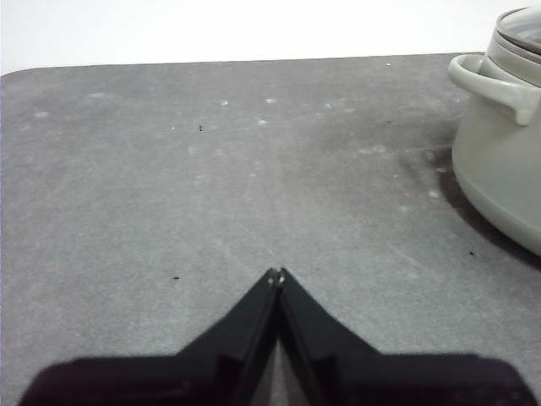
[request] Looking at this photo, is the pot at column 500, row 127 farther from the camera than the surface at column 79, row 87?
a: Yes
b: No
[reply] b
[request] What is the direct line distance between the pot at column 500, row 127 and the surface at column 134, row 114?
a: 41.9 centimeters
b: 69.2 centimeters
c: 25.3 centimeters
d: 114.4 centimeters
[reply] a
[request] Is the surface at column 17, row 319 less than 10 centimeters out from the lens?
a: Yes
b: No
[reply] b
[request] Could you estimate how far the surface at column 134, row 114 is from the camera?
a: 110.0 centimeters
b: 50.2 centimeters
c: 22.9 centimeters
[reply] b
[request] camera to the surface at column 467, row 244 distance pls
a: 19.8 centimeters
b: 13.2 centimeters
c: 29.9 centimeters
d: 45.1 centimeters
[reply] c
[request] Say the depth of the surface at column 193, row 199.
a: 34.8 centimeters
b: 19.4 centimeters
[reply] a
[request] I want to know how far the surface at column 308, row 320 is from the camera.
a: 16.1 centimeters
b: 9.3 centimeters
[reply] b
